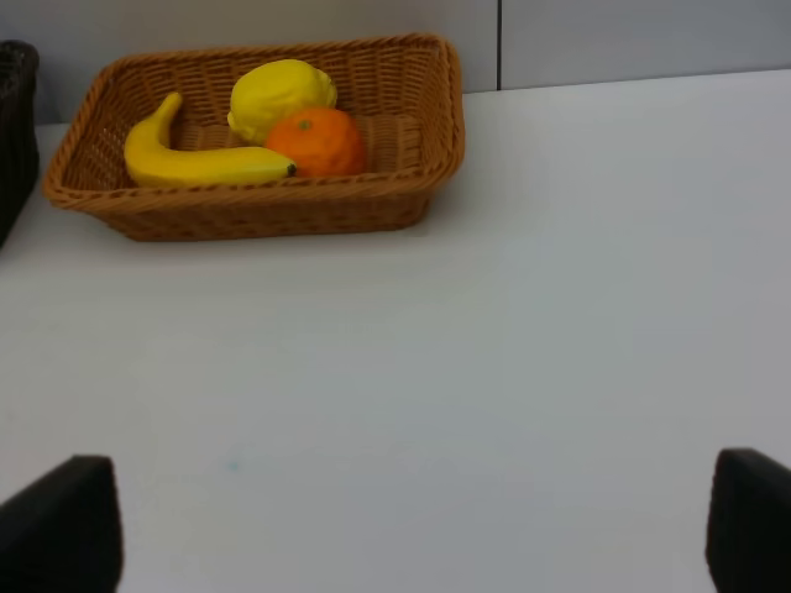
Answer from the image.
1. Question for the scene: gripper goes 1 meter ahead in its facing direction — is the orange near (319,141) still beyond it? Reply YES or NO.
NO.
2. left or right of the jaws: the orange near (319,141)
Left.
